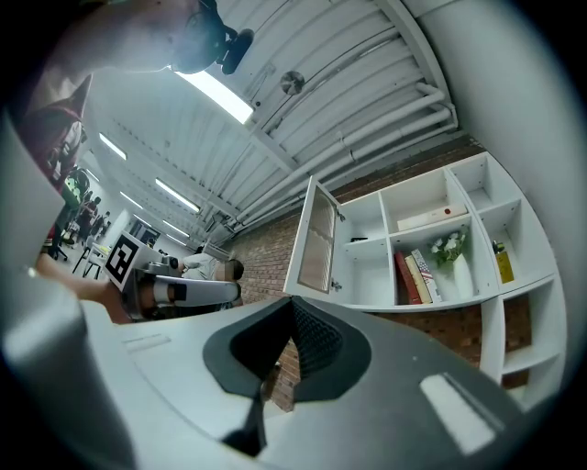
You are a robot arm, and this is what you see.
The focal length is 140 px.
<question>distance pixel [354, 139] and pixel [285, 231]
Give it in m.</question>
<answer>Roughly 1.35m</answer>
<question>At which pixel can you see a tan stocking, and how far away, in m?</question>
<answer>I don't see any tan stocking in this image.</answer>
